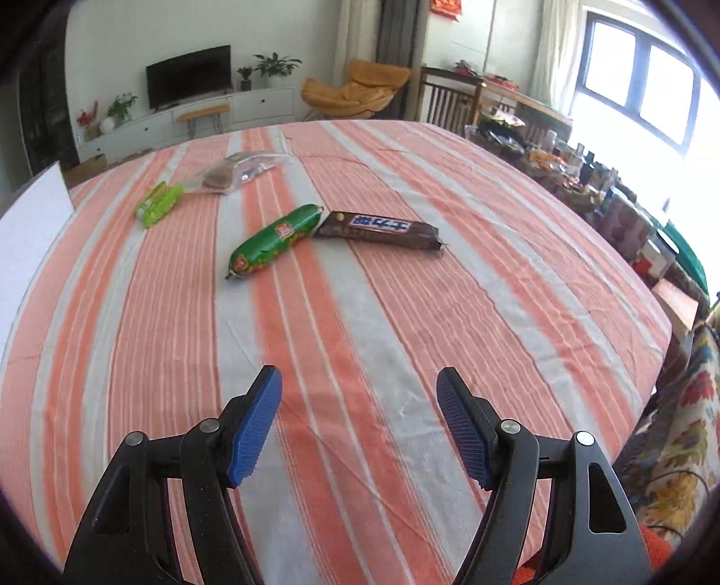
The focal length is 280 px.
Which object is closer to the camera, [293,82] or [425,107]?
[425,107]

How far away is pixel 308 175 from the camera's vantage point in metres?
0.315

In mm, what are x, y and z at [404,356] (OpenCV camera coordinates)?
(29, 34, 159)

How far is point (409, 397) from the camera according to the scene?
14.2cm

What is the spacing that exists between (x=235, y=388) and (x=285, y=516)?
0.240 ft

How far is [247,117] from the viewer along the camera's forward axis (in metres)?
2.099

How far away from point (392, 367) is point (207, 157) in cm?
43.0

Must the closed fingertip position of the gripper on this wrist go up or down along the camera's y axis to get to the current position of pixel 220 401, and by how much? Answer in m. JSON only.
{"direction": "down", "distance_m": 0.019}

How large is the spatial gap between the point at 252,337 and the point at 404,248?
0.141m

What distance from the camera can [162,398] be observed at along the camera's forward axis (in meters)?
0.124

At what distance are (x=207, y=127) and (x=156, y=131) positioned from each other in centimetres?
54.5

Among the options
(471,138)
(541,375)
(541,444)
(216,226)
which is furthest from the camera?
(471,138)

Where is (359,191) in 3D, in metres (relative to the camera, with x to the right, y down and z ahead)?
(0.004, -0.118, 0.293)

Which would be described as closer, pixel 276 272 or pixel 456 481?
pixel 456 481

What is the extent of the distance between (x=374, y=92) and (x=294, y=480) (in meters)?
2.154

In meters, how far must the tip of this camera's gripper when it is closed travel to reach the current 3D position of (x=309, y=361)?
0.036

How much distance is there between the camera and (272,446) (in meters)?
0.118

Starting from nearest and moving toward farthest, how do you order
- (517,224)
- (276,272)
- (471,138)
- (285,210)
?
1. (276,272)
2. (285,210)
3. (517,224)
4. (471,138)

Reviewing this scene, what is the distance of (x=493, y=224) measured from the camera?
275 millimetres

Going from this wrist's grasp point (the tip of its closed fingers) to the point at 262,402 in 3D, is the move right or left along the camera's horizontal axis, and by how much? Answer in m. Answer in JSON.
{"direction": "left", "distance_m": 0.034}

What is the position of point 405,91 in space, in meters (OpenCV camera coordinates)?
(0.443, -1.842, 1.953)

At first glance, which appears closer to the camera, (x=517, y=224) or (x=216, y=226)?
(x=216, y=226)

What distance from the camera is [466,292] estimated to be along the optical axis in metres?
0.199

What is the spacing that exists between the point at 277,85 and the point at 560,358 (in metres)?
2.970

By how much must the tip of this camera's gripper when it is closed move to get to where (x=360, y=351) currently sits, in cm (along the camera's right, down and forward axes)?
(0.2, -0.5, 3.1)

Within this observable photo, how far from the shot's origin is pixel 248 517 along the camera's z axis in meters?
0.091

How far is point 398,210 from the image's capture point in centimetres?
27.0
